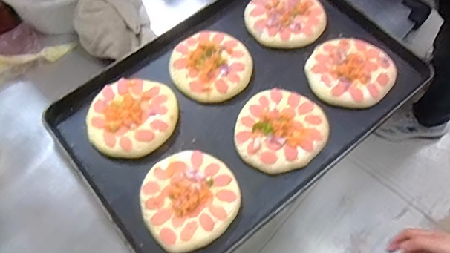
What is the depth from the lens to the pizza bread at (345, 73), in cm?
77.0
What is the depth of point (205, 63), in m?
0.776
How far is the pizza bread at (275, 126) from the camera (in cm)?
71.9
